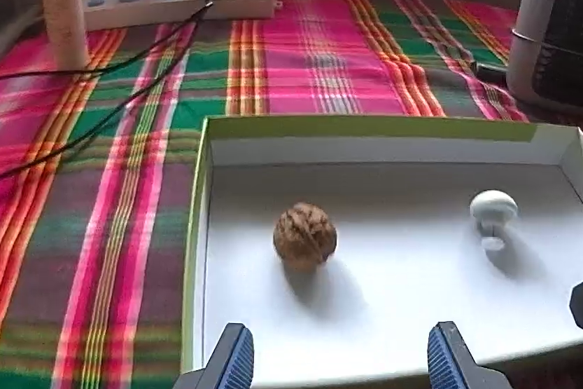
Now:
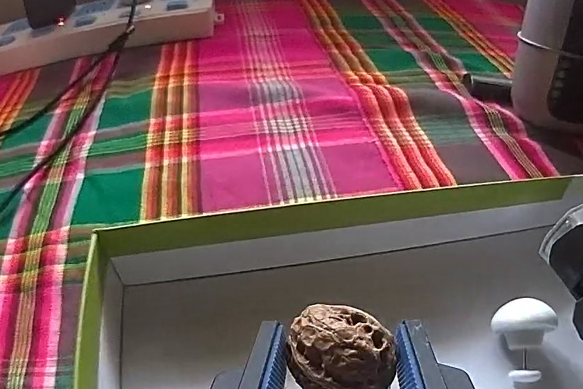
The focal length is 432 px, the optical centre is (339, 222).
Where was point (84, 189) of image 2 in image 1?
[178, 109]
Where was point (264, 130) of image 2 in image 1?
[316, 83]
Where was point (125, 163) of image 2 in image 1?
[211, 95]
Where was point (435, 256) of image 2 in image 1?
[435, 170]
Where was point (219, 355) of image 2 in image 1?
[281, 209]
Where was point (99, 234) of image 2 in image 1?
[209, 121]
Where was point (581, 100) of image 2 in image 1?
[560, 83]
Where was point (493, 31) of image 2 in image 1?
[503, 34]
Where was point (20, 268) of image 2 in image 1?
[126, 155]
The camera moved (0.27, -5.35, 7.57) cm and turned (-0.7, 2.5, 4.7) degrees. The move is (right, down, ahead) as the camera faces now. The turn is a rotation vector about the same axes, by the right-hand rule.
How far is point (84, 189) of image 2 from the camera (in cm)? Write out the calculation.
In image 1: (178, 109)
Lens distortion: too large to triangulate
Depth by eye ≈ 19.3 cm
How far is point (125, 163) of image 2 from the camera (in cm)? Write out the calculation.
In image 1: (211, 95)
Lens distortion: too large to triangulate
Depth by eye ≈ 20.7 cm
